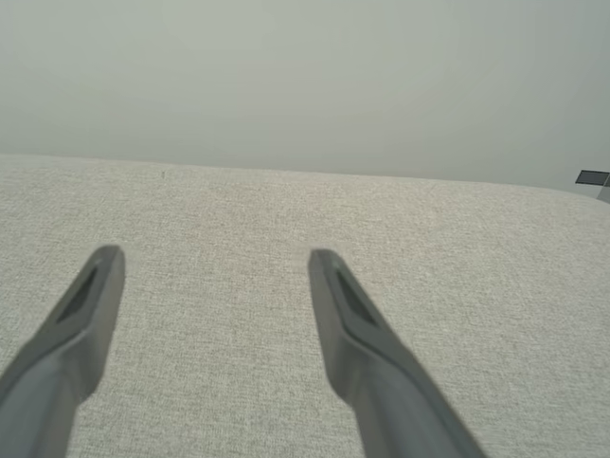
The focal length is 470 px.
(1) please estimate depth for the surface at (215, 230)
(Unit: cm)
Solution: 35.7
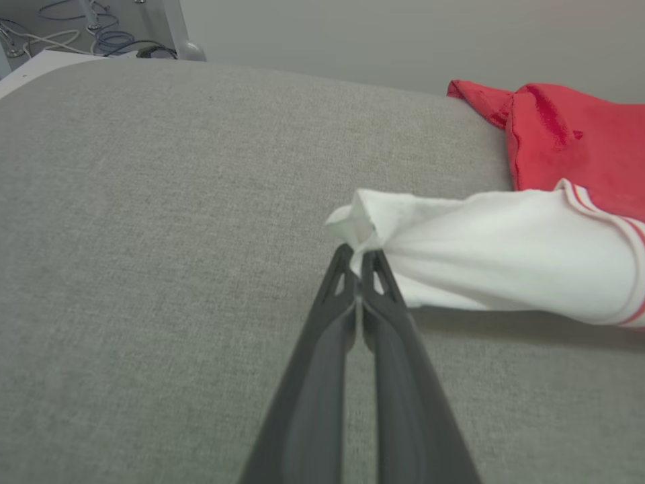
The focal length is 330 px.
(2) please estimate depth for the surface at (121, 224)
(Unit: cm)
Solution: 17.9
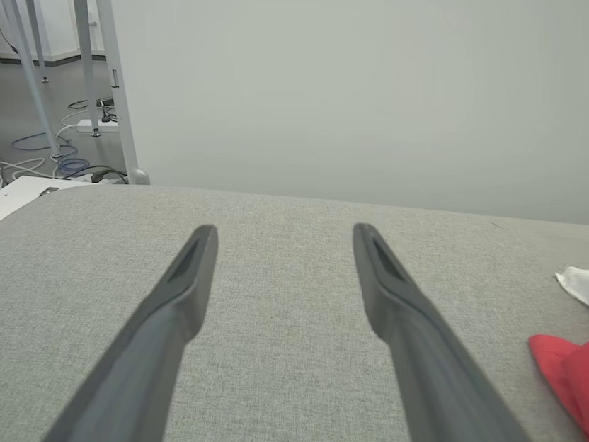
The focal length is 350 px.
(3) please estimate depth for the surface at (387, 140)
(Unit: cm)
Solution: 65.5
